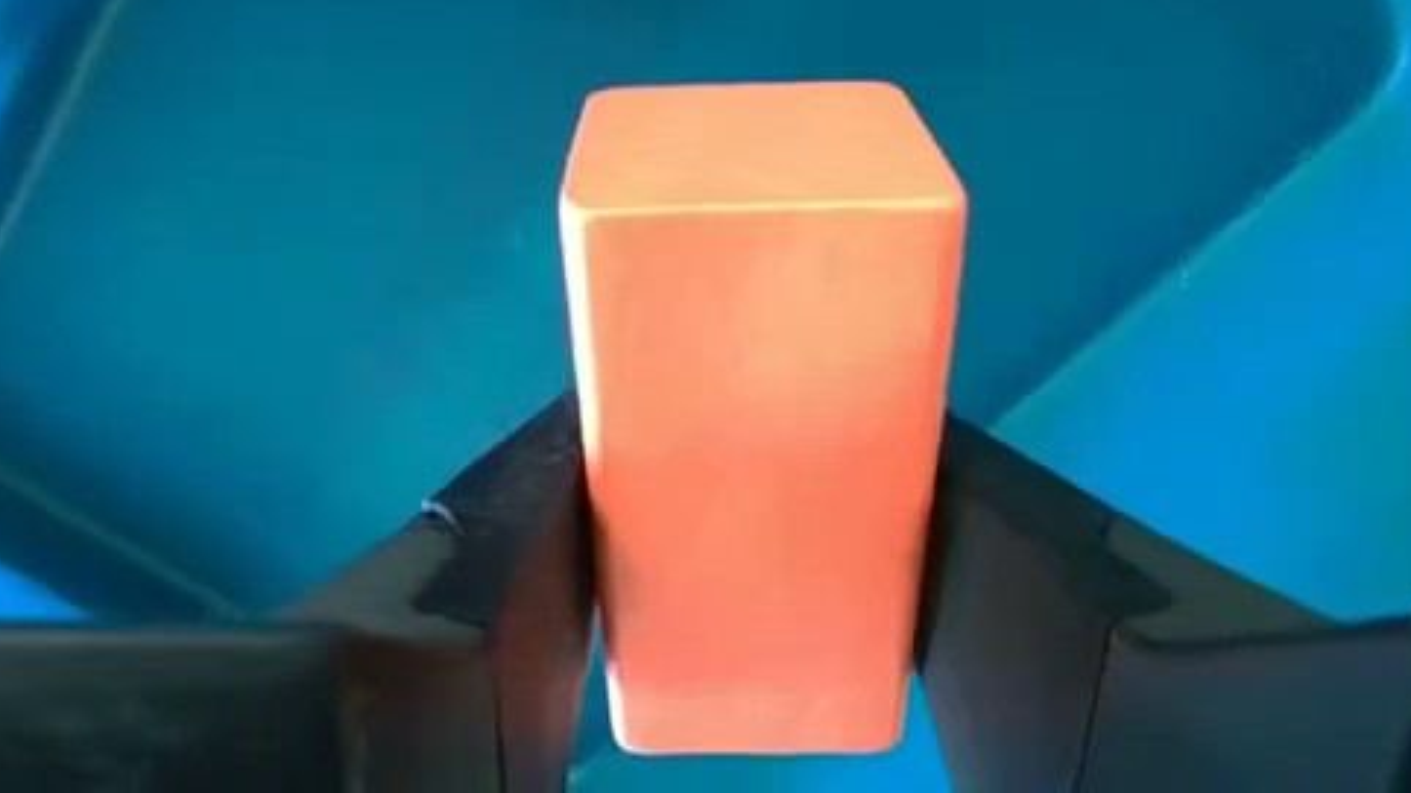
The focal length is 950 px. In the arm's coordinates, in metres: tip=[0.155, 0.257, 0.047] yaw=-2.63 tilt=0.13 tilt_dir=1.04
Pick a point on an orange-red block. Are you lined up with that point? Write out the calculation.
Orange-red block: pixel (759, 399)
Where the gripper would land: (749, 440)
Error right in the image ≈ 0.001 m
Error up in the image ≈ 0.020 m
Image right, in the arm's axes = (cos(yaw), sin(yaw)) = (cos(-2.63), sin(-2.63)) = (-0.872, -0.490)
Image up, in the arm's axes = (-sin(yaw), cos(yaw)) = (0.490, -0.872)
Move = error right × image right + error up × image up = 0.001 × (-0.872, -0.490) + 0.020 × (0.490, -0.872) = (0.009, -0.018) m
New position = tip + move = (0.155, 0.257) + (0.009, -0.018) = (0.164, 0.239) m
Length of the move = √(0.009² + (-0.018)²) = 0.02012 m
Lined up (within 0.02 m)? 0.02012 ≥ 0.02, so no
